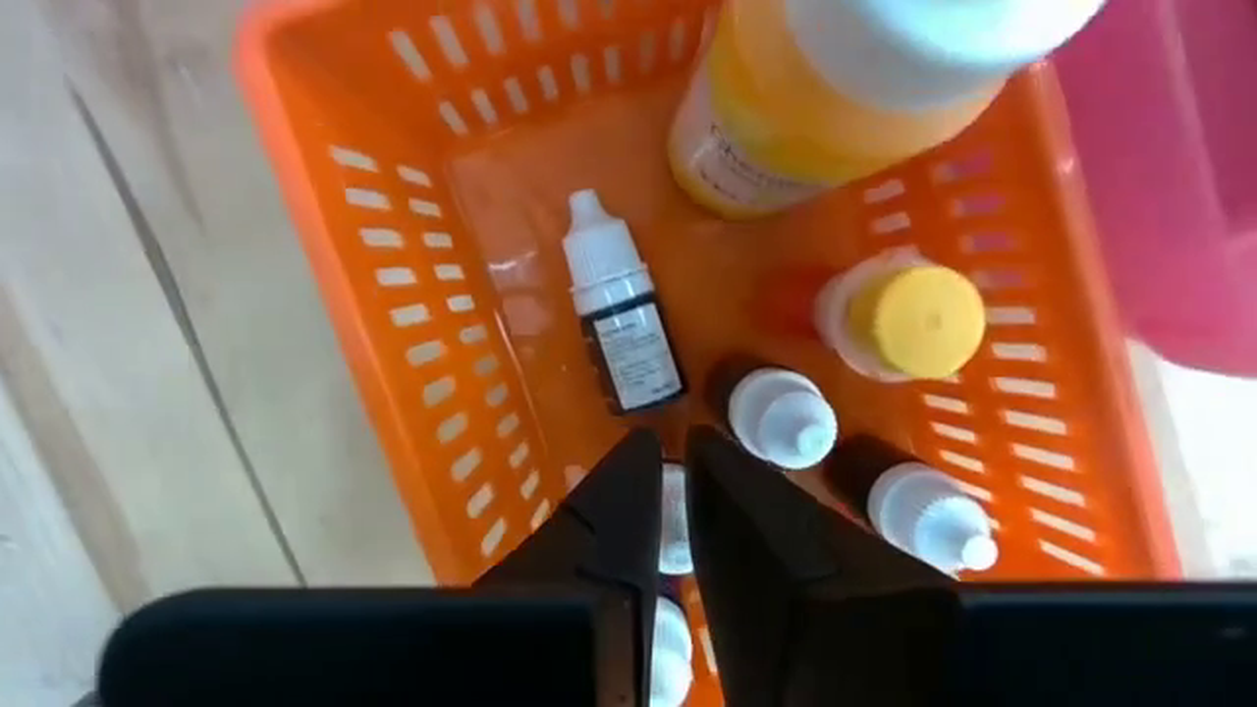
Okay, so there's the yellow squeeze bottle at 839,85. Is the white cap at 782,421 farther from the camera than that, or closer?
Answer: Farther.
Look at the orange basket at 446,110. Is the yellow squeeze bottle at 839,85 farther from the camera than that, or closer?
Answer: Closer.
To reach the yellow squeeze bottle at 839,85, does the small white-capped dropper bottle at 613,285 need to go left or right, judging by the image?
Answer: Right.
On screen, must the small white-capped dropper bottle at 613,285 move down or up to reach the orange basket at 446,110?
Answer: Up.
